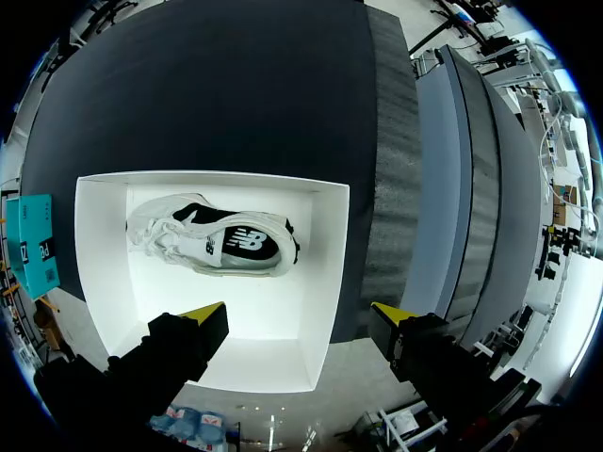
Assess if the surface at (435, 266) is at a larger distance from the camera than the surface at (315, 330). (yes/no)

Yes.

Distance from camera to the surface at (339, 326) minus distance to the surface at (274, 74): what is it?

3.8 inches.

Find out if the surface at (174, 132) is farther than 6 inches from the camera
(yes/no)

Yes.

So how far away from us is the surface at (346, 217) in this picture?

8.0 inches.

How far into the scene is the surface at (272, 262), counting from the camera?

11.1 inches.

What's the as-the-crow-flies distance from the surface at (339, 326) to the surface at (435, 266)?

14.1 inches.

